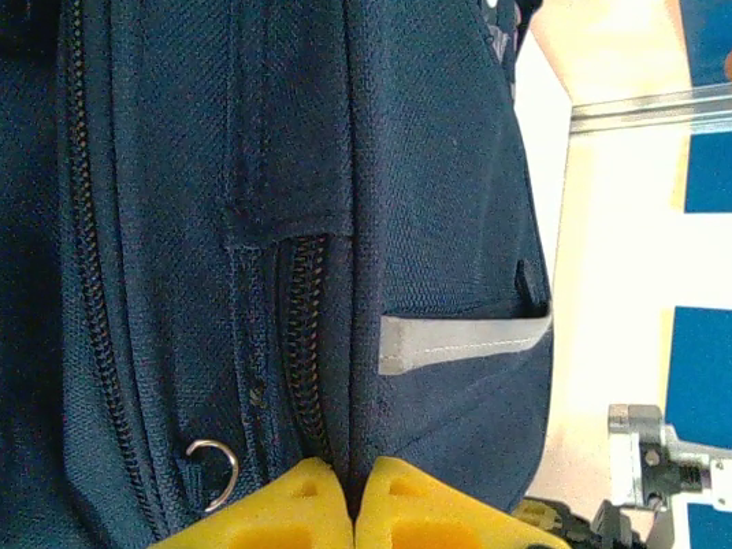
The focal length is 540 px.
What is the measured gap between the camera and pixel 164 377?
98mm

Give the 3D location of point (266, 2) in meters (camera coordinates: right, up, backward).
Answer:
(-0.017, 0.046, -0.091)

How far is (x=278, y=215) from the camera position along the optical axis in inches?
3.62

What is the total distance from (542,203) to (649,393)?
25.6 cm

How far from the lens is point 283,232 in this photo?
0.297 ft

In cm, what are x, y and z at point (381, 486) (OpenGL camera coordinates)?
(0.2, -3.1, -7.9)

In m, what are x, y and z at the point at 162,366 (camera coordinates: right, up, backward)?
(-0.038, -0.017, -0.097)

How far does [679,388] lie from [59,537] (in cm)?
66.4

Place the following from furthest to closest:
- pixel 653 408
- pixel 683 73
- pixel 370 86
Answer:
pixel 683 73 → pixel 653 408 → pixel 370 86

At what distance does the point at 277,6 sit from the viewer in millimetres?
89

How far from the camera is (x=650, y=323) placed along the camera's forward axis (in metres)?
0.642

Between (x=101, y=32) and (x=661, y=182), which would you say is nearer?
(x=101, y=32)

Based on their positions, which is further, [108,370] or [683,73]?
[683,73]

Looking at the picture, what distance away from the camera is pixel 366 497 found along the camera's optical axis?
2.98 inches

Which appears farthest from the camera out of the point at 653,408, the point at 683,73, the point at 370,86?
the point at 683,73

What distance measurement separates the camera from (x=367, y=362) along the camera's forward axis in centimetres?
8.4

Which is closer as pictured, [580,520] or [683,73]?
[580,520]

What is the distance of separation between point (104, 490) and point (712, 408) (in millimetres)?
664

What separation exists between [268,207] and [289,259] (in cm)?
1.2

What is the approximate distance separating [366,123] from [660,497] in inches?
8.87

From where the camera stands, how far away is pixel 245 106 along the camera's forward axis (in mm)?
95

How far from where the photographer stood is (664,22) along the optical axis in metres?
0.530

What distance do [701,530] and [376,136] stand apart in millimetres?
682
